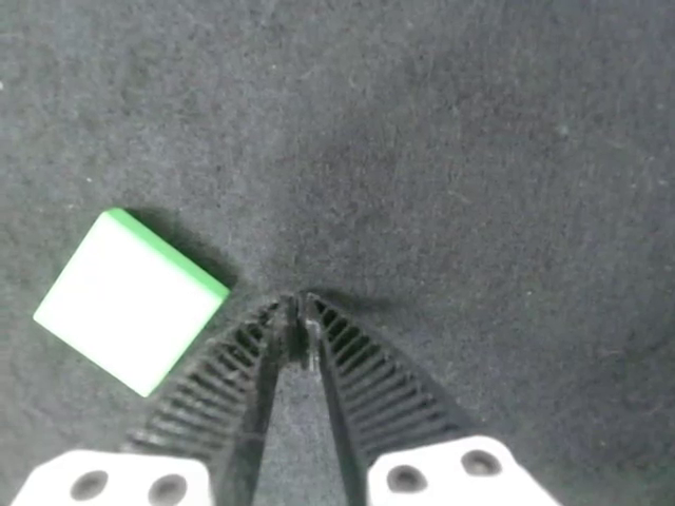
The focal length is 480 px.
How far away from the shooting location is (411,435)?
3.23 inches

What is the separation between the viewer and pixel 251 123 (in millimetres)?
115

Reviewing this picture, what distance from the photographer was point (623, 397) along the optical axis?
124mm

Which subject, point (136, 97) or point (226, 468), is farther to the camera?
point (136, 97)

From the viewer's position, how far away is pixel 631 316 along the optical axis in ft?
0.393

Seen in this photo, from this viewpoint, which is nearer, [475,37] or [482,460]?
[482,460]

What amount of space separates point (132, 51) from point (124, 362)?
7.6cm

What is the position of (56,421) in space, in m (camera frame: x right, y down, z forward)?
(-0.078, 0.050, 0.136)

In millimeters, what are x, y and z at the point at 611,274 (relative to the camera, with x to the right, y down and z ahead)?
(69, 7, 118)

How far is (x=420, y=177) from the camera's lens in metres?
0.116

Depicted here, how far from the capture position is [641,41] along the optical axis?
0.107 meters

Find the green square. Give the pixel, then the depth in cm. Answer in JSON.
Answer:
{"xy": [129, 300], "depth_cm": 11.8}

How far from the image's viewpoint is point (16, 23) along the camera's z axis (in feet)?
0.376

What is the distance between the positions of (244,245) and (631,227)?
0.310 feet

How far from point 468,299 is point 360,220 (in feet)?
0.112

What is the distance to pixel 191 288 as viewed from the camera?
0.116 meters
